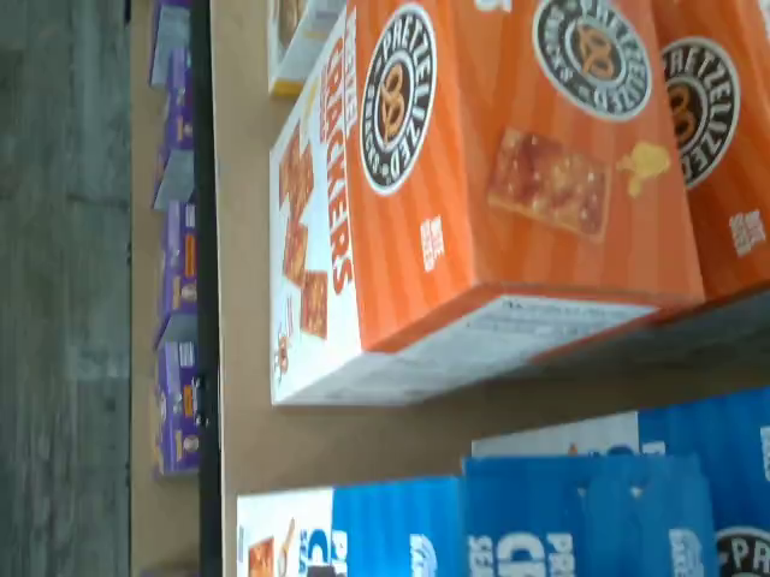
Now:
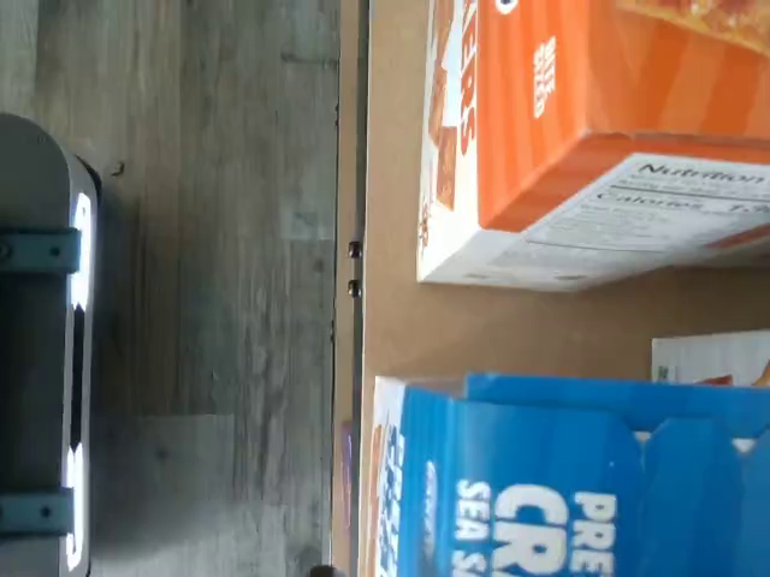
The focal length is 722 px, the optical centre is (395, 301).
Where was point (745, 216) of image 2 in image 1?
[559, 337]
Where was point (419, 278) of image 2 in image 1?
[274, 401]
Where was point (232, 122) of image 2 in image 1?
[11, 259]
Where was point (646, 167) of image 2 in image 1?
[507, 304]
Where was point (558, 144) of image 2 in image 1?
[451, 290]
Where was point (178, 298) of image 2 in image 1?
out of view
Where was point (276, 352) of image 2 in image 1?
[60, 504]
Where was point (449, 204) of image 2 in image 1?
[320, 334]
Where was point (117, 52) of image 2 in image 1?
out of view
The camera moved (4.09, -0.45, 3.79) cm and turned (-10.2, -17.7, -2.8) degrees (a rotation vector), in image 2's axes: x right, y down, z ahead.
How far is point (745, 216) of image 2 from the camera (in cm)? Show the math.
In image 1: (559, 337)
Lens distortion: small
Without the rotation = (559, 337) rotated by (10.2, 17.7, 2.8) degrees = (824, 218)
Disparity in x = 824 - 745 = 79 px
Pixels from centre = 824 - 395 = 429 px
Depth = (focal length * move right - pixels from centre * move ahead) / disparity = (722 * 4.09 - 429 * 3.79) / 79 = (2952.98 - 1625.91) / 79 = 1327.07 / 79 = 16.8 cm
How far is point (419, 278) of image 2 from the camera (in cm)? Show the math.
In image 1: (274, 401)
Lens distortion: small
Without the rotation = (274, 401) rotated by (10.2, 17.7, 2.8) degrees = (498, 270)
Disparity in x = 498 - 419 = 79 px
Pixels from centre = 498 - 395 = 103 px
Depth = (focal length * move right - pixels from centre * move ahead) / disparity = (722 * 4.09 - 103 * 3.79) / 79 = (2952.98 - 390.37) / 79 = 2562.61 / 79 = 32.4 cm
